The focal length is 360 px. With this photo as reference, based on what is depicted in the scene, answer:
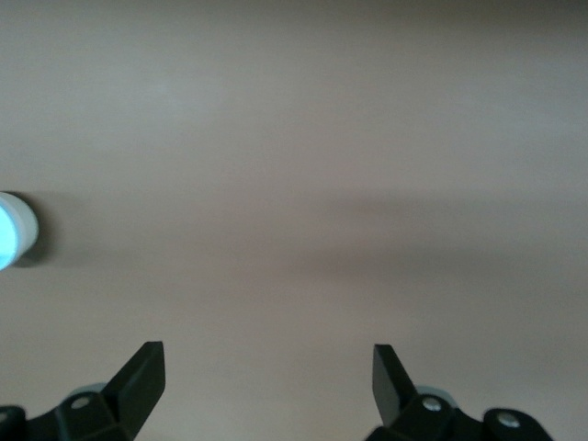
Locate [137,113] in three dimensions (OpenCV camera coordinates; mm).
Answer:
(-229, -156, 509)

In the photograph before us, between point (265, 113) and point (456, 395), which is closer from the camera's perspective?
point (265, 113)

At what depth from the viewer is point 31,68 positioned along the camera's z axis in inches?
19.53

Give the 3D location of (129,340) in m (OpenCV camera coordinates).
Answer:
(-0.279, 0.198, 0.590)

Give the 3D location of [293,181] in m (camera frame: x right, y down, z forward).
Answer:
(-0.004, -0.060, 0.530)

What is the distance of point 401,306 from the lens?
0.575 metres

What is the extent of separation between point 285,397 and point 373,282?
0.843 ft

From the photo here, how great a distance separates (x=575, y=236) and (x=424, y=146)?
283 millimetres

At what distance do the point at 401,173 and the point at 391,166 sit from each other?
0.056 feet

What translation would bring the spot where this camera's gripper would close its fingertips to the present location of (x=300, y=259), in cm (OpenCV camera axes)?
(1.8, -0.1, 39.4)

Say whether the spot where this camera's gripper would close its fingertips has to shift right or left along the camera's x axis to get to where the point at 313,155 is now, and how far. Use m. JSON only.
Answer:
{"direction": "right", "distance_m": 0.036}

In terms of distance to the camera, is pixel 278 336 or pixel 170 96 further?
pixel 278 336

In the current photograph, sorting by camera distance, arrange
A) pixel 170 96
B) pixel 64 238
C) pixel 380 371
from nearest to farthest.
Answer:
pixel 380 371 → pixel 170 96 → pixel 64 238

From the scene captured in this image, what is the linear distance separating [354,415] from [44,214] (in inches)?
23.99

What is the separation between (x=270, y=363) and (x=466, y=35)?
580 mm

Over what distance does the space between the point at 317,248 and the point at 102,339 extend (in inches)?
15.40

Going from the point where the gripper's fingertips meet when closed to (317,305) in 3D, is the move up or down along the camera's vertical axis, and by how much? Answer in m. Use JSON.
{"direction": "down", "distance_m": 0.075}

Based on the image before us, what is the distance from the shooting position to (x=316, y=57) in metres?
0.492

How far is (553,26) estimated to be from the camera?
48.3 centimetres

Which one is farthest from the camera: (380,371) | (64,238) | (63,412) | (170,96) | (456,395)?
(456,395)

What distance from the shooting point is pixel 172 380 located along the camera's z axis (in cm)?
60.7

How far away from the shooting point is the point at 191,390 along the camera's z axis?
2.008 feet

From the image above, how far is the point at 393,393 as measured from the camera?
0.384 feet

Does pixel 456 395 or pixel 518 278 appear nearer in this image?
pixel 518 278

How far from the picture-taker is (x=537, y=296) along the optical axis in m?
0.571

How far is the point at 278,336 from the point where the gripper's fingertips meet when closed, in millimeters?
444

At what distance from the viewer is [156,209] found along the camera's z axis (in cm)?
54.1
